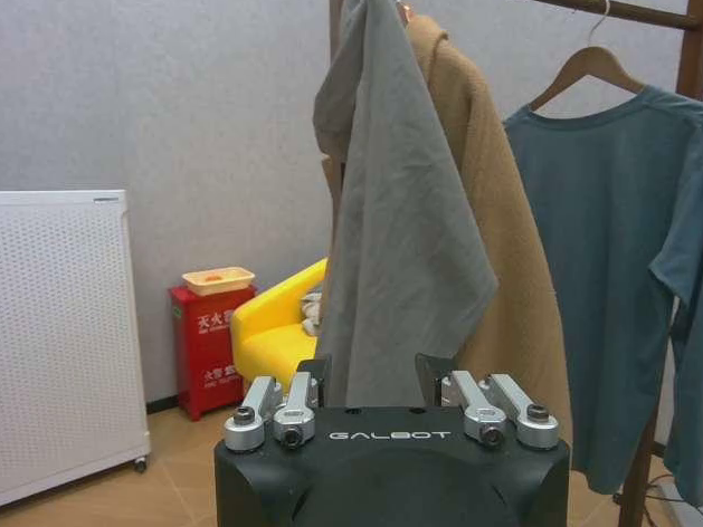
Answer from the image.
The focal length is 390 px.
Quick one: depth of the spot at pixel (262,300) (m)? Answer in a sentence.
The camera sees the spot at pixel (262,300) at a depth of 1.639 metres.

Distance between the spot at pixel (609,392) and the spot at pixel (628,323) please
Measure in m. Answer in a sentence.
The real-world distance between the spot at pixel (609,392) and the spot at pixel (628,323) is approximately 0.126 metres.

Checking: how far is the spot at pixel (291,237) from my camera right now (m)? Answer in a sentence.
Seen from the camera, the spot at pixel (291,237) lies at a depth of 1.918 metres.

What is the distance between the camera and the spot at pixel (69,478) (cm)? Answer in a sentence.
The z-distance from the camera to the spot at pixel (69,478) is 124.3 centimetres.

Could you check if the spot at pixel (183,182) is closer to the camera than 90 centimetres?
nope

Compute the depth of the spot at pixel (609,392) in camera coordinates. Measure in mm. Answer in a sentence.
The spot at pixel (609,392) sits 677 millimetres from the camera.

